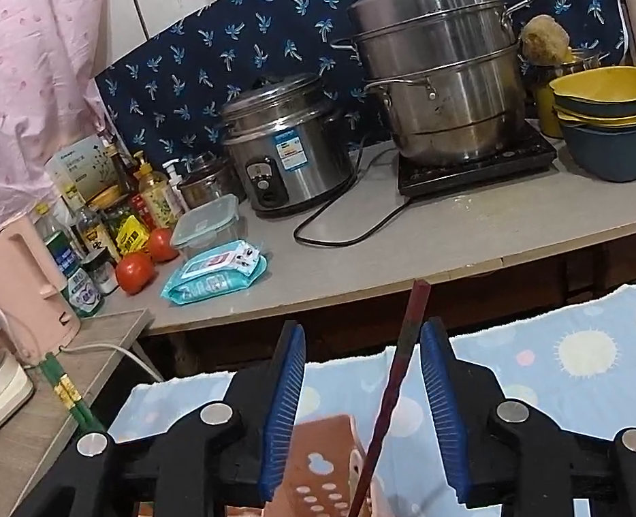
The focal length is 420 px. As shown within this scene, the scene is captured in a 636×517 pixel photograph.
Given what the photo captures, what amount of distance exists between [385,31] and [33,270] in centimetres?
72.6

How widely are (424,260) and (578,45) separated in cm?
65.8

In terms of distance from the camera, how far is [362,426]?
382 millimetres

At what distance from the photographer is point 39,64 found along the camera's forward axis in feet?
2.802

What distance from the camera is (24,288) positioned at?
0.612 metres

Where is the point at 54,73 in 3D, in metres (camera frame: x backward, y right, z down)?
(-0.906, -0.737, -0.479)

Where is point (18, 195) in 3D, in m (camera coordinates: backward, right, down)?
(-0.835, -0.741, -0.137)

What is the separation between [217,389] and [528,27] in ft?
2.635

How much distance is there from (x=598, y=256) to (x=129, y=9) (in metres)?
1.396

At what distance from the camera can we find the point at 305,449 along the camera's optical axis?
0.805 ft

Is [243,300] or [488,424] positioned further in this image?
[243,300]

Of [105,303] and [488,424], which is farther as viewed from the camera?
[105,303]

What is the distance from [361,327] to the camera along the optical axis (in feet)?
2.248

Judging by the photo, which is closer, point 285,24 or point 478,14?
point 478,14

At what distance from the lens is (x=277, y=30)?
0.934m

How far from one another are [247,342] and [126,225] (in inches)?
18.71

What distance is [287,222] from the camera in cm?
85.1

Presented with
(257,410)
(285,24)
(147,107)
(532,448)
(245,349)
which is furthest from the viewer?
(147,107)

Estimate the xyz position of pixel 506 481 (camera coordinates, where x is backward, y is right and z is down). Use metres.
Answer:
(-0.062, 0.032, 0.040)

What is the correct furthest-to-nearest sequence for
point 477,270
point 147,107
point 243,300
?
point 147,107 → point 243,300 → point 477,270

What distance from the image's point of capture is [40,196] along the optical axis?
3.046 ft

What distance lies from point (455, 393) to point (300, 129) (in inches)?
30.03

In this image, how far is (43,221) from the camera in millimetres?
896
